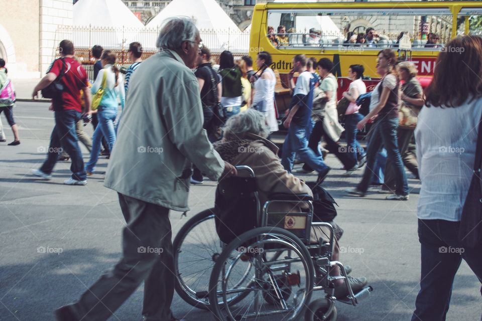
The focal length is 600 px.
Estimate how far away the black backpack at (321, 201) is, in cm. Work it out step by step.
Edges: (315, 181), (323, 222)
Actual span ≈ 25.9 cm
Apparent span = √((323 − 315)² + (222 − 181)²) = 42 px
Distance = focal length × actual span / apparent span = 600 × 25.9 / 42 = 370.0 cm
